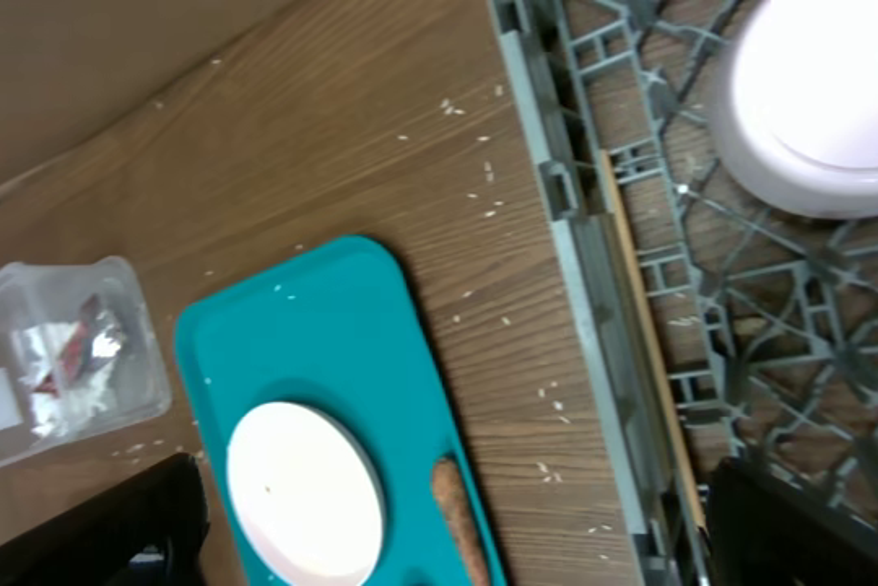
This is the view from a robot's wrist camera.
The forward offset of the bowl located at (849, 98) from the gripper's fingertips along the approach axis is 14.3 cm.
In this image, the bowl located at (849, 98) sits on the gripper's right.
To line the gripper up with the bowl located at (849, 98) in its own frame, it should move 15.2 cm right and 5.5 cm up.
